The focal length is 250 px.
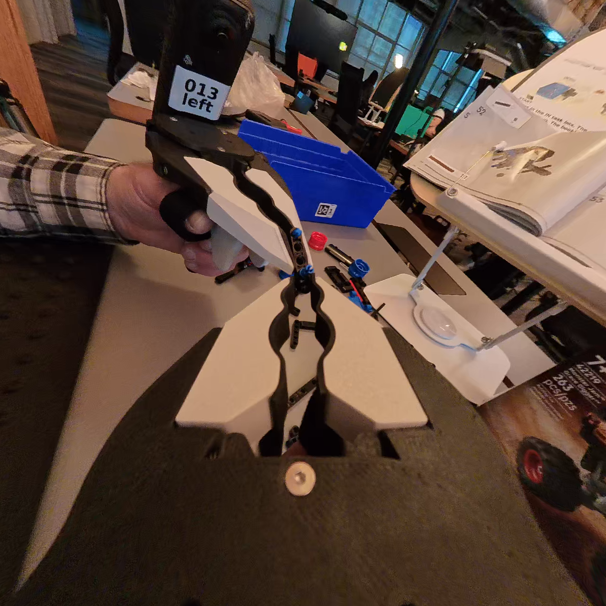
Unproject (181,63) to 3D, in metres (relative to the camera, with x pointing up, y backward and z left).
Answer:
(0.156, -0.166, 0.079)

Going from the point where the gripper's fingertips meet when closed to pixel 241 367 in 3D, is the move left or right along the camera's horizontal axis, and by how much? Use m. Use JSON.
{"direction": "left", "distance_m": 0.019}

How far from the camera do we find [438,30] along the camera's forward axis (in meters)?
0.805

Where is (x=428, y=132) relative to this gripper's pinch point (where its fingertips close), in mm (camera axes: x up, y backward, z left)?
(1614, -2279, -1197)

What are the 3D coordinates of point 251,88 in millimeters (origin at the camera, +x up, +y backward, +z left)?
(616, -730, 149)

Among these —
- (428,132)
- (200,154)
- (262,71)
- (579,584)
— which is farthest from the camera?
(428,132)

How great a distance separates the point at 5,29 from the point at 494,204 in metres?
0.823

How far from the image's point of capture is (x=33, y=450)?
156 millimetres

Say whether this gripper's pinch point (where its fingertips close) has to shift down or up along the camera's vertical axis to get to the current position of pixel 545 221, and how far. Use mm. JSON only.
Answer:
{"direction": "up", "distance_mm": 66}

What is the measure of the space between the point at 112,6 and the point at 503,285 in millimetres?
2987

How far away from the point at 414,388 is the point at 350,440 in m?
0.024

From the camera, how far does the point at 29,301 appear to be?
21.2 cm

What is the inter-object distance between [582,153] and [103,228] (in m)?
0.487

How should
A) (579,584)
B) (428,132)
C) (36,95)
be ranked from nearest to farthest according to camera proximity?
(579,584) → (36,95) → (428,132)

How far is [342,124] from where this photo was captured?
2466 millimetres

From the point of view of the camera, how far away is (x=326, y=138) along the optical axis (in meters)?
1.041

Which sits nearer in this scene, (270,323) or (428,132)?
(270,323)

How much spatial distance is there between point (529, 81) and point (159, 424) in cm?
52.6

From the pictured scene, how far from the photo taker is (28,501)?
144 millimetres

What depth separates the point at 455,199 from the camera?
0.295 metres

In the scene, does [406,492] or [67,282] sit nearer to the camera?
[406,492]

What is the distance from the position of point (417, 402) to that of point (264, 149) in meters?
0.622

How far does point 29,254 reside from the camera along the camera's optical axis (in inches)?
9.48

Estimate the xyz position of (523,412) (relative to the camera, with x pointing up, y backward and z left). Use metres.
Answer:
(-0.104, -0.242, -0.209)

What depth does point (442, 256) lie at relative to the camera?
629 mm

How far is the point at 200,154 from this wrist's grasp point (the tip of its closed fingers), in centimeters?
11.4
